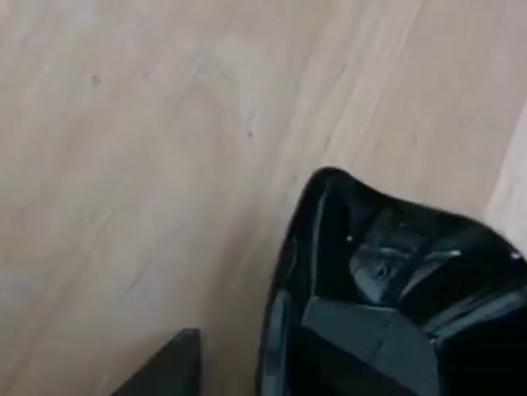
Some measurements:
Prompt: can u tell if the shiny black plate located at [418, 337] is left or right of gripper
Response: right

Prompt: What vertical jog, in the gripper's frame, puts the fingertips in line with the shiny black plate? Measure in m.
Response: 0.001 metres up

